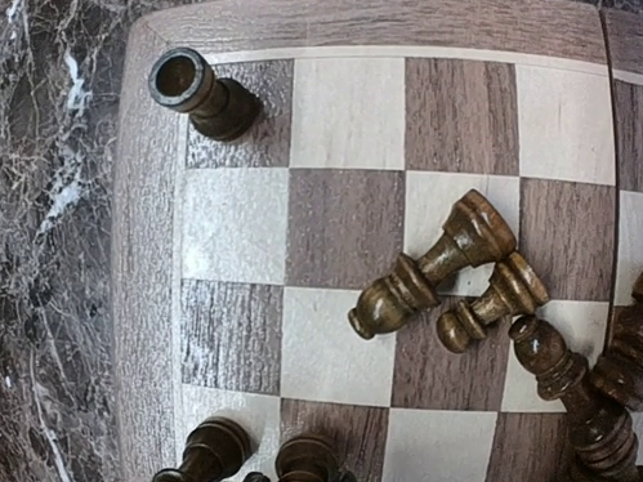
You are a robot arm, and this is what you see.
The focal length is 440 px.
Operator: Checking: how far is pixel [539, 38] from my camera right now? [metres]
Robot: 0.103 metres.
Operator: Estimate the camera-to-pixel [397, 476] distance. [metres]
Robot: 0.109 metres.
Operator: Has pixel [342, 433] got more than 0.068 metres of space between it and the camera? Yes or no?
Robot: Yes.
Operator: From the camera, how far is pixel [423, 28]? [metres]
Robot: 0.108 metres.
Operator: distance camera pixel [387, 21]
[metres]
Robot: 0.109 metres.
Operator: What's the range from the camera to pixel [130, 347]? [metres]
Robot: 0.121 metres.
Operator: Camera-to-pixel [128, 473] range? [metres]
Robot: 0.123 metres.
